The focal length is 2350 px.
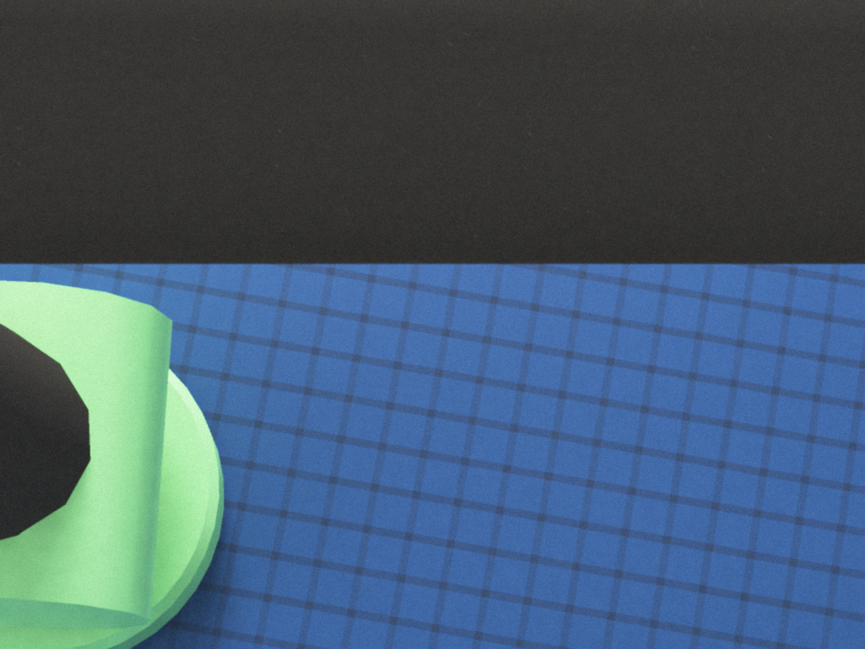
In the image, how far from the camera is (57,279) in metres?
1.03

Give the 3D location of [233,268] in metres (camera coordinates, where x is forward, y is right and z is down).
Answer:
(1.034, -0.088, -0.025)

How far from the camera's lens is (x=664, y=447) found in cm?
101.7

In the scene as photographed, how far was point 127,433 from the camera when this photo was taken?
2.903 feet

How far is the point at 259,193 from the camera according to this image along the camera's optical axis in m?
0.49

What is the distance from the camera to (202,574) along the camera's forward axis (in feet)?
3.26

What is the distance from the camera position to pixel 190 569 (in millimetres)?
970

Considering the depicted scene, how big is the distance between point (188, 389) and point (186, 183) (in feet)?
1.78

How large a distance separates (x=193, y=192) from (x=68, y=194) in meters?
0.03

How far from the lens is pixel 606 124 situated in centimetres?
49.3

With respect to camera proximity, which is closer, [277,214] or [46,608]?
[277,214]

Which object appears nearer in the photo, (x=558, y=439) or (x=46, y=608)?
(x=46, y=608)

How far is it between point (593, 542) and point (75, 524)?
0.815ft

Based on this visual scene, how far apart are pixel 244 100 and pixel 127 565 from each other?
430mm

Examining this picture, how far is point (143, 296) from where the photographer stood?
40.58 inches

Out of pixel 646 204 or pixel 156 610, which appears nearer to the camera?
pixel 646 204

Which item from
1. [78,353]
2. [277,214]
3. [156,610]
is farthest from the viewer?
[156,610]

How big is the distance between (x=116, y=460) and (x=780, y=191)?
16.77 inches

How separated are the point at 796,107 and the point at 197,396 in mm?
556

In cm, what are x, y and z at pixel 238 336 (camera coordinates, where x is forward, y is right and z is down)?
(102.7, -8.5, 0.5)

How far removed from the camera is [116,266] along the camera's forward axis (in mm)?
1034

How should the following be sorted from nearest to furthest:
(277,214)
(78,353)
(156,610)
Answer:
(277,214) → (78,353) → (156,610)

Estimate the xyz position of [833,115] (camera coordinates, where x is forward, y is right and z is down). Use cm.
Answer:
(50.2, 8.6, -4.5)
